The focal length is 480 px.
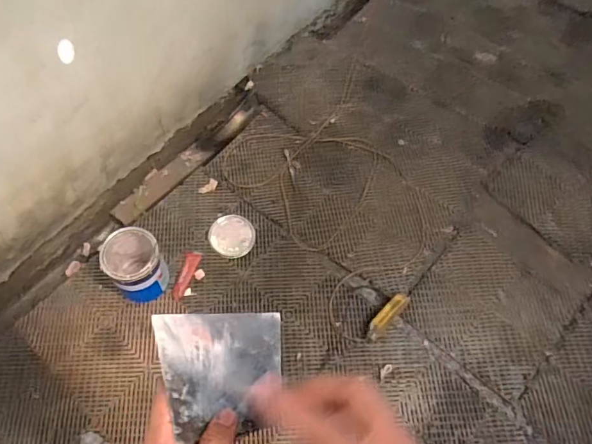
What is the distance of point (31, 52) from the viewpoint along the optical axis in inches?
44.22

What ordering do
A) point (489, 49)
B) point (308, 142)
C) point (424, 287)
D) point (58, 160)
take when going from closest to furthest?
point (58, 160), point (424, 287), point (308, 142), point (489, 49)

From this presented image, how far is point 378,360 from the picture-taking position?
1.447 metres

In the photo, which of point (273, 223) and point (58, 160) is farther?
point (273, 223)

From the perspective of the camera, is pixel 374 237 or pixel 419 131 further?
pixel 419 131

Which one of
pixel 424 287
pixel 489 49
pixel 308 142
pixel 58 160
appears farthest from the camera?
pixel 489 49

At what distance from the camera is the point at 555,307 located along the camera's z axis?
1566 millimetres

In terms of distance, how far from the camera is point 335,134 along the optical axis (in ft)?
5.899

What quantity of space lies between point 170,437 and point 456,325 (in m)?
1.332

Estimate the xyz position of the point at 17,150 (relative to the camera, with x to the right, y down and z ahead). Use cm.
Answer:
(-75.2, -19.3, 126.0)

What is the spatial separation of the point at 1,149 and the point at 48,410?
0.739m

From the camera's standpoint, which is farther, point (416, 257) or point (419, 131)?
point (419, 131)

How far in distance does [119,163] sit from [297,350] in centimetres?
86.9

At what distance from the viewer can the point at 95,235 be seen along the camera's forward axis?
1.779 meters

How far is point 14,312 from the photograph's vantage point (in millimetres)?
1647

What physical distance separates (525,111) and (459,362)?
94.7 centimetres

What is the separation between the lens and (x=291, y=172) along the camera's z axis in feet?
5.679

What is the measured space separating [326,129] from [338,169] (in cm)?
16.5

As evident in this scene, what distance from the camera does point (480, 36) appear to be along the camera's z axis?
78.56 inches

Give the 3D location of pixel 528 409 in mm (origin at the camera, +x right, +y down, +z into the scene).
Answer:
(661, 536, 1429)

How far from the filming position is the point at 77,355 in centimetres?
141.2

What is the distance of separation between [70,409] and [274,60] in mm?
1481

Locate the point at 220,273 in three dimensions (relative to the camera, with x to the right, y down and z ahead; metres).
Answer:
(-0.245, 0.166, 1.557)
